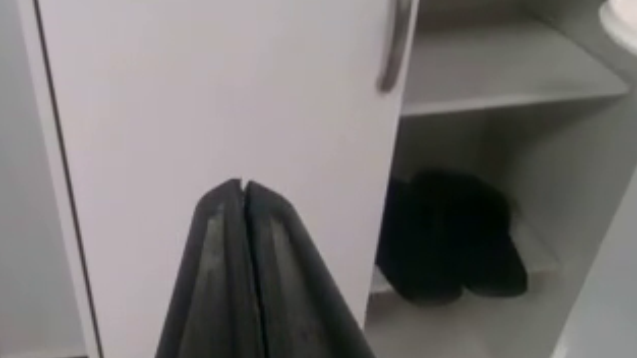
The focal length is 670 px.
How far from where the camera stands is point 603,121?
2.346 feet

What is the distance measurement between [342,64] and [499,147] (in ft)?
1.496

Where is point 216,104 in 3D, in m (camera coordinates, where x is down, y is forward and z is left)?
(-0.056, 0.499, 0.077)

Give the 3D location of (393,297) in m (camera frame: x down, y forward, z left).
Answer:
(0.181, 1.031, -0.111)

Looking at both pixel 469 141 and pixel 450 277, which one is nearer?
pixel 450 277

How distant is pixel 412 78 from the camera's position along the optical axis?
0.672 meters

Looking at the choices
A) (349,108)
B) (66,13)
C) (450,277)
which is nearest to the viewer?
(66,13)

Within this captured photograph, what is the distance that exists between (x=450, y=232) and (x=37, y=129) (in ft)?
1.660

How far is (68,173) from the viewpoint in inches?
19.53

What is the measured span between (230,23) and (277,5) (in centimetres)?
3.4

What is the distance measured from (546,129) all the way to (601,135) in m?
0.096

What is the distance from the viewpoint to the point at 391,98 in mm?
539

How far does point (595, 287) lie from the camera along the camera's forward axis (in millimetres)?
736

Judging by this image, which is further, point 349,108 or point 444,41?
point 444,41

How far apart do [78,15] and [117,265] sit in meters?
0.224

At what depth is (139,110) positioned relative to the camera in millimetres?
483

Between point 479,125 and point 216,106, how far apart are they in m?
0.531

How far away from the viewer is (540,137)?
82.0 centimetres

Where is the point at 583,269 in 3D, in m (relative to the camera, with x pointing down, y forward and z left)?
(0.096, 0.745, -0.270)

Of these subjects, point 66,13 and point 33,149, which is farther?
point 33,149

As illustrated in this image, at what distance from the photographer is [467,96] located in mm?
645

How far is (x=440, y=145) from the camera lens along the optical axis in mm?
950

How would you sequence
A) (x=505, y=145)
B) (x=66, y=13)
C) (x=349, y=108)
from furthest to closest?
(x=505, y=145)
(x=349, y=108)
(x=66, y=13)
